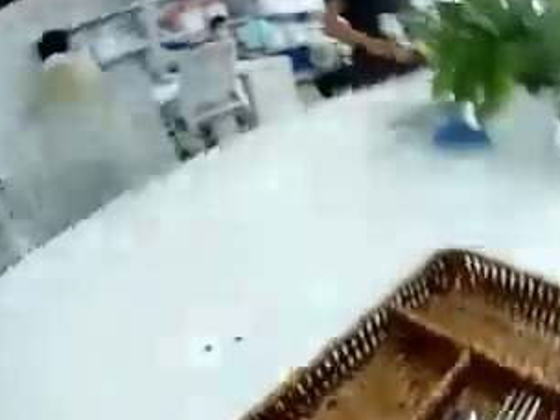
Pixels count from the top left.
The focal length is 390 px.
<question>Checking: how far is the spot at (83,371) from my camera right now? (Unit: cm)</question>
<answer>37.2 centimeters</answer>
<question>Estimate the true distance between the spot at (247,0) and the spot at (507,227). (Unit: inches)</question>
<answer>153.9 inches</answer>
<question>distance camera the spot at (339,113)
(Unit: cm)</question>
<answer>98.8 centimeters</answer>
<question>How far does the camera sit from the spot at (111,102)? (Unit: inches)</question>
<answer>37.2 inches</answer>
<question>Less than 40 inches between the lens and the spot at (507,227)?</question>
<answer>yes</answer>
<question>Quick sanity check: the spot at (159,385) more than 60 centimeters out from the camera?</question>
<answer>no</answer>
